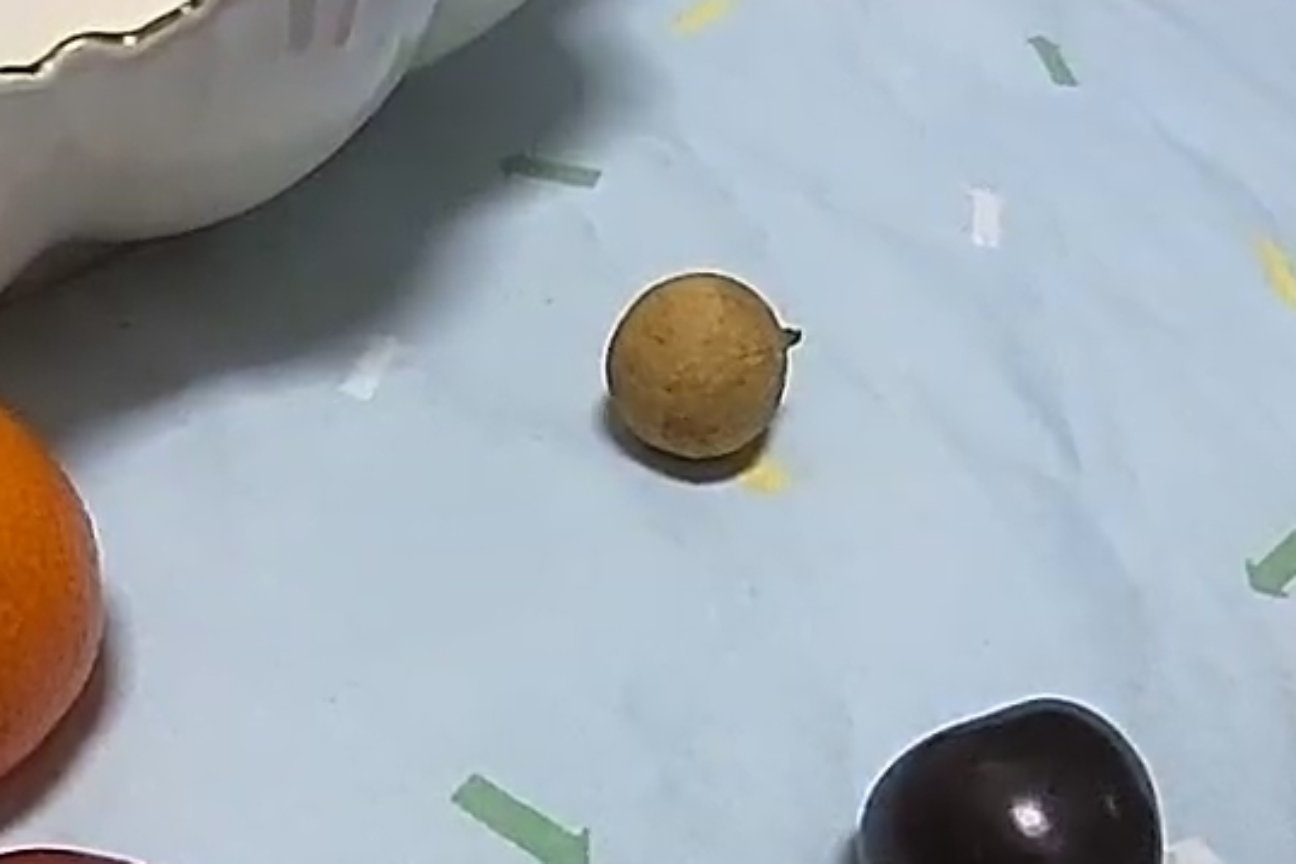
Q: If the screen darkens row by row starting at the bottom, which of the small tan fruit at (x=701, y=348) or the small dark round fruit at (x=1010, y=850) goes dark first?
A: the small dark round fruit
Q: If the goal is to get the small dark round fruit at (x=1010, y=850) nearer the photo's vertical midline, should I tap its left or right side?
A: right
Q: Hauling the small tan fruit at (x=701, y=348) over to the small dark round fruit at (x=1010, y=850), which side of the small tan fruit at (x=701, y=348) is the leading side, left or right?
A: right
